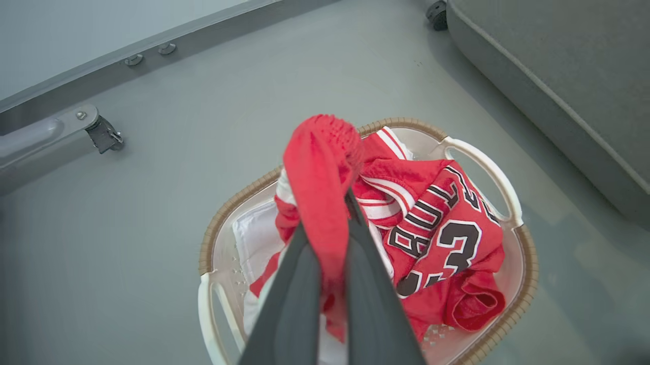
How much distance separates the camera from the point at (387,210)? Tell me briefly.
10.9 in, roughly.
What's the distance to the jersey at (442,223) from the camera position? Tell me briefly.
Approximately 9.3 in.
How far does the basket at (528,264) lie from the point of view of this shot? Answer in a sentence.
I'd say 9.0 in.
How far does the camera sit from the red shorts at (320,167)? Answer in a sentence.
It's about 3.3 in away.
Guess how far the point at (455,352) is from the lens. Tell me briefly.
8.4 in from the camera.
